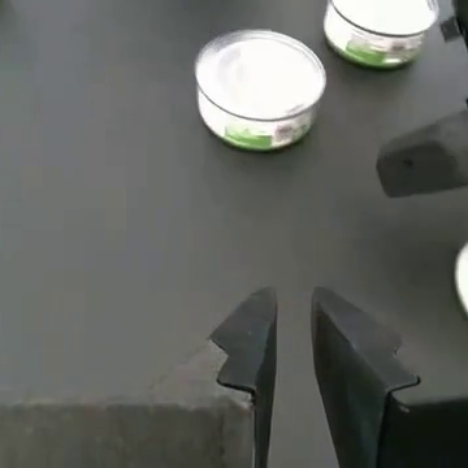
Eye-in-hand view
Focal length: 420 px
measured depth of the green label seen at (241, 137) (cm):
28
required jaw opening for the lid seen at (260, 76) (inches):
3
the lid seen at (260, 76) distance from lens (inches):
11
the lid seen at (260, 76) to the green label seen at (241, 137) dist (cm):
4
